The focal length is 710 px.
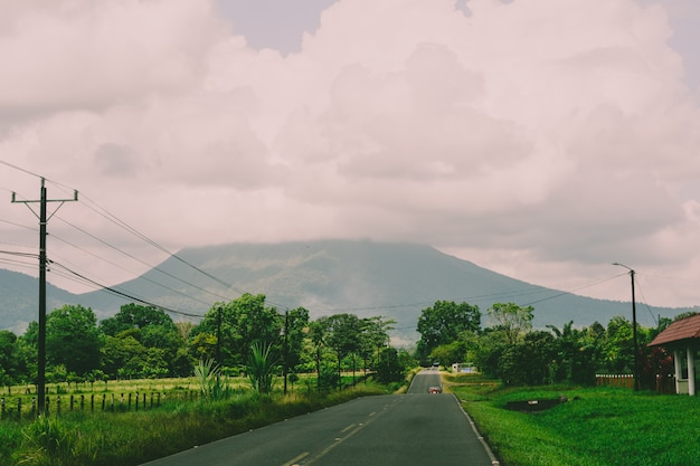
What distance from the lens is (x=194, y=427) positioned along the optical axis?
23.1 meters

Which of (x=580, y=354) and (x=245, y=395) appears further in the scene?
(x=580, y=354)

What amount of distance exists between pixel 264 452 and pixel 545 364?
61.4 m

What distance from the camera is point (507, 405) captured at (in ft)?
159

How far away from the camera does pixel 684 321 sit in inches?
1686

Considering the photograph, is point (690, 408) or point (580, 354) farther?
point (580, 354)

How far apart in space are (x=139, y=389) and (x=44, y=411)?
1981 inches

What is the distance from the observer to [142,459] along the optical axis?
59.2ft

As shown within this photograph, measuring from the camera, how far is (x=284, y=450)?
18.8 metres

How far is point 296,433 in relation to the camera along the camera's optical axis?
24.8m

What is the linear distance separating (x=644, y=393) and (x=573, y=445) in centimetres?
2499

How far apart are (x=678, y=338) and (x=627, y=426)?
15.7m

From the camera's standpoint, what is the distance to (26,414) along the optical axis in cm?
3262

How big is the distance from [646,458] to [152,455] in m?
13.6

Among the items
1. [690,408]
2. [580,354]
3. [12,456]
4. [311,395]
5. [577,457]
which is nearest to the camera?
[12,456]

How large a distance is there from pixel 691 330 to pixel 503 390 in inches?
1433

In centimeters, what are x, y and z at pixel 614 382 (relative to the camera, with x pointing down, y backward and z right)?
(1346, -6344, 2375)

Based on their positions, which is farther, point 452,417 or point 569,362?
point 569,362

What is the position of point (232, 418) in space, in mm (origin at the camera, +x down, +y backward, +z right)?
(7564, -28781, -4808)

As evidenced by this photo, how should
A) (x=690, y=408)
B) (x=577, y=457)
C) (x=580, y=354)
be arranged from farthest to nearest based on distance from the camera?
(x=580, y=354) → (x=690, y=408) → (x=577, y=457)

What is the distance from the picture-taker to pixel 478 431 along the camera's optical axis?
2517 centimetres

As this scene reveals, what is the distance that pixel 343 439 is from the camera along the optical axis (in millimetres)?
21953

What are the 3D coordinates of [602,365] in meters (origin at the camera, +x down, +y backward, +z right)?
(13.80, -73.25, 26.15)
